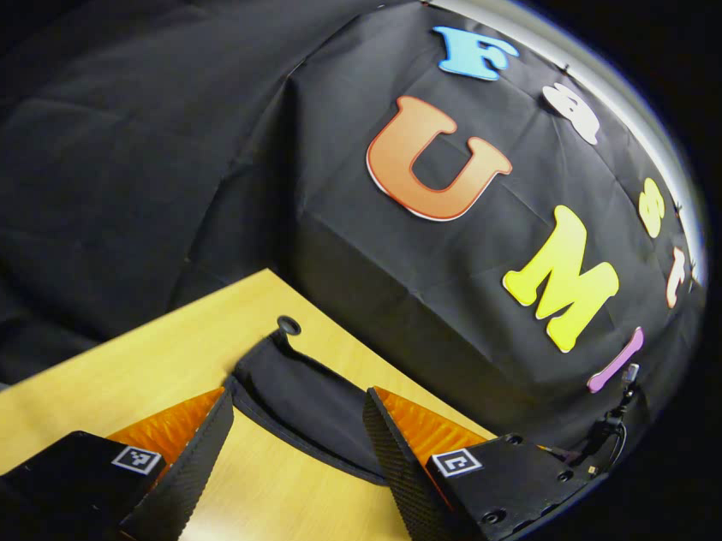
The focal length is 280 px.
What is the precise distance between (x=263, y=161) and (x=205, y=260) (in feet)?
1.116

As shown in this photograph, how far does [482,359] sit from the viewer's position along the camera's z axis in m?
0.618

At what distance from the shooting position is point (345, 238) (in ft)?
1.961

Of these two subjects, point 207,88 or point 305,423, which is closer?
point 305,423

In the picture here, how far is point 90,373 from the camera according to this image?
0.614ft

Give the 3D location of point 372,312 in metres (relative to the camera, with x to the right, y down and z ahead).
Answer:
(0.030, 0.108, 0.630)

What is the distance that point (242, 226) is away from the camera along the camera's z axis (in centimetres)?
64.0

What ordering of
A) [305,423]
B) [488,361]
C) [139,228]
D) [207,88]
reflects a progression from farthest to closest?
[488,361], [139,228], [207,88], [305,423]

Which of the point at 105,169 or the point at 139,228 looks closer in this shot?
the point at 105,169

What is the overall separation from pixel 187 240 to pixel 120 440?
0.661 m

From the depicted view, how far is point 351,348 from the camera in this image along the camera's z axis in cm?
57.4

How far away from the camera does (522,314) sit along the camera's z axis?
0.585m

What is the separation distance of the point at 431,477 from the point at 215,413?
3.85 inches

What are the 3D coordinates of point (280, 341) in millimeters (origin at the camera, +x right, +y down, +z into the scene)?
(-121, 123, 392)

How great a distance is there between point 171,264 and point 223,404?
651 mm

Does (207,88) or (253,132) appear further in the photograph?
(253,132)

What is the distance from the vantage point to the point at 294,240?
622 mm

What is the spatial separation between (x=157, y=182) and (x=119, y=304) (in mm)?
406

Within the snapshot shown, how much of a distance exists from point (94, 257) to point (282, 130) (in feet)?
1.906

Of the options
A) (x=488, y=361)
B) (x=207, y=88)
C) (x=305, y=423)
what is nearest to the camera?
(x=305, y=423)

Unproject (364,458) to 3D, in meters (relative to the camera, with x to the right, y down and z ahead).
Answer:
(0.022, 0.313, 0.318)

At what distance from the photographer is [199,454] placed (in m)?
0.068

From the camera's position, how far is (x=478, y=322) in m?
0.600
